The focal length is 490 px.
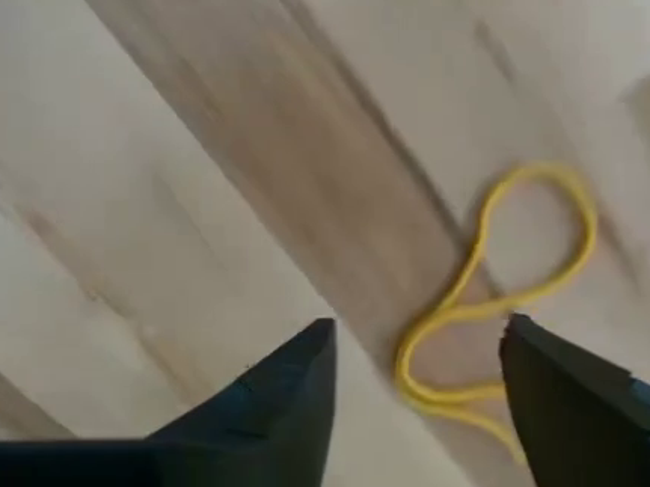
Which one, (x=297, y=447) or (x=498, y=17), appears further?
(x=498, y=17)

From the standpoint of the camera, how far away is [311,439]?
0.079 m

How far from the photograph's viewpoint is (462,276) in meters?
0.139

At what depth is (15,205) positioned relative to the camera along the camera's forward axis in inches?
5.21

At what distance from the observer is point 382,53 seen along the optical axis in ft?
0.396

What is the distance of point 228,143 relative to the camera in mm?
128

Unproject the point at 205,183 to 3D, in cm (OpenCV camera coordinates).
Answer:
(-3.0, -1.6, 13.1)

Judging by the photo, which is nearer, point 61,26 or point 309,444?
point 309,444

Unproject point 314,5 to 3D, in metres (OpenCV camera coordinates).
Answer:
(-0.002, -0.056, 0.117)

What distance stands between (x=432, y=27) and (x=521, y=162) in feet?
0.139

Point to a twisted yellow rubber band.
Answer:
(504, 290)

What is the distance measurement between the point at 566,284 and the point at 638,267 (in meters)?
0.024

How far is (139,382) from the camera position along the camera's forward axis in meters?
0.150

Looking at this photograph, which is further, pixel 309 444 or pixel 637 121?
pixel 637 121

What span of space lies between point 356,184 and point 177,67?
5.2 cm

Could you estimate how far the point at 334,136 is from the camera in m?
0.127

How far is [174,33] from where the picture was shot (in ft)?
0.391

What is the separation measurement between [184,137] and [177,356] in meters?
0.063
